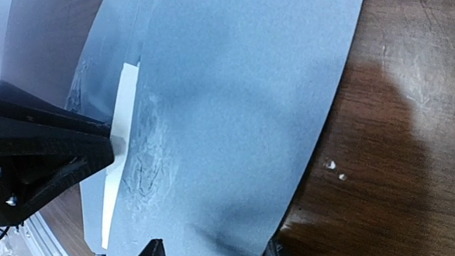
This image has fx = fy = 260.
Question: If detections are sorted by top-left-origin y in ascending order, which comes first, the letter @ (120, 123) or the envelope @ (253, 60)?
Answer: the envelope

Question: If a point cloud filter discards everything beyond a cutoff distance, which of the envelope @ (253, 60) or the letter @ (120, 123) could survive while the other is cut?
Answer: the envelope

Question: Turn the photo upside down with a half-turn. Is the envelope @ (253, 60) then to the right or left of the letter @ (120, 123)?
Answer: left

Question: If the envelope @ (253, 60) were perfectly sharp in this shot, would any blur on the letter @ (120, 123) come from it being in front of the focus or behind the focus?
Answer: behind the focus

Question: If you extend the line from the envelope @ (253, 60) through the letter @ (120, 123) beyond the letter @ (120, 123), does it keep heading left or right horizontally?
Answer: left

